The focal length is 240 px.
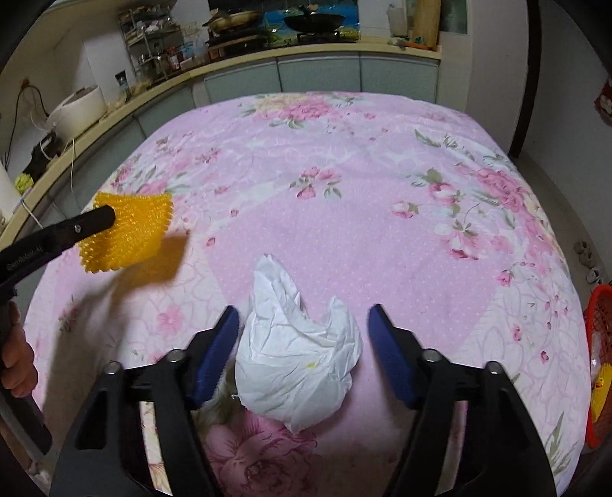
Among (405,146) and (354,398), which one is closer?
(354,398)

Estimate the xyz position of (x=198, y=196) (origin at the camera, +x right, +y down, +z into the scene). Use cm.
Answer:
(-10.7, -5.6, 21.8)

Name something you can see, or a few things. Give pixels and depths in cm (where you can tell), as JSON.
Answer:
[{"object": "pink floral cloth", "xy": [344, 199], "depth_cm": 18.7}, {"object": "crumpled white tissue", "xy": [298, 367], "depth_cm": 8.3}, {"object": "red basket", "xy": [601, 344]}]

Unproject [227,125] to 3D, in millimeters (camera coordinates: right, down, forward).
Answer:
(-122, -202, 326)

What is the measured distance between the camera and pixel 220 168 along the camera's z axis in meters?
0.246

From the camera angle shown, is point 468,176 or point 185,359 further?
point 468,176

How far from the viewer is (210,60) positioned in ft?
3.442

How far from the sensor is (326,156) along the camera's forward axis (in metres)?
0.232

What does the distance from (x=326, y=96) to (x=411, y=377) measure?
428 millimetres

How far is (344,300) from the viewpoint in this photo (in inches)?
5.32

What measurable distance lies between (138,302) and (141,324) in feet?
0.067

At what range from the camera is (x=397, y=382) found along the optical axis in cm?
7.3

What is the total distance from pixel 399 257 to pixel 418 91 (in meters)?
1.127

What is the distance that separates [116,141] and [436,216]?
83.2cm

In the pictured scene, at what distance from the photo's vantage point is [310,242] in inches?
6.47

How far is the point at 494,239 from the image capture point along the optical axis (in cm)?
14.1

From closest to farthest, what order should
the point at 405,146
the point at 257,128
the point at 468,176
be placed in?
the point at 468,176
the point at 405,146
the point at 257,128

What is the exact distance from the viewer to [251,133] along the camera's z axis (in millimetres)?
292
